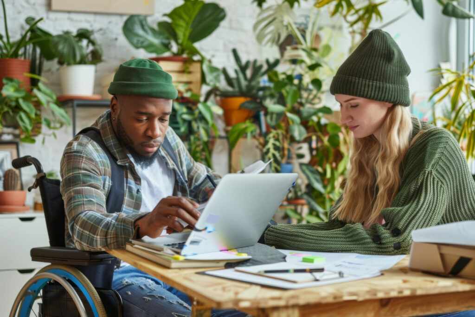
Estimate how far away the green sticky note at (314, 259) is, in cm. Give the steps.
Edges: (301, 259), (325, 259)
Real span ≈ 5.1 cm
Span in pixels = 325 − 301 = 24 px
Focal length ≈ 550 px
Depth = focal length × real span / span in pixels = 550 × 5.1 / 24 = 116.9 cm
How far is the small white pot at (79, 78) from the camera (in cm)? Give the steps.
Edges: (60, 78), (95, 78)
Real span ≈ 22.0 cm
Span in pixels = 95 − 60 = 35 px
Depth = focal length × real span / span in pixels = 550 × 22.0 / 35 = 345.7 cm
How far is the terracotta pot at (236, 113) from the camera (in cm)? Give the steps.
Edges: (223, 111), (253, 111)
Real span ≈ 21.3 cm
Span in pixels = 253 − 223 = 30 px
Depth = focal length × real span / span in pixels = 550 × 21.3 / 30 = 390.5 cm
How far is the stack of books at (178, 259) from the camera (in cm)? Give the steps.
Edges: (125, 248), (250, 259)
Real span ≈ 27.4 cm
Span in pixels = √((250 − 125)² + (259 − 248)²) = 125 px
Depth = focal length × real span / span in pixels = 550 × 27.4 / 125 = 120.6 cm
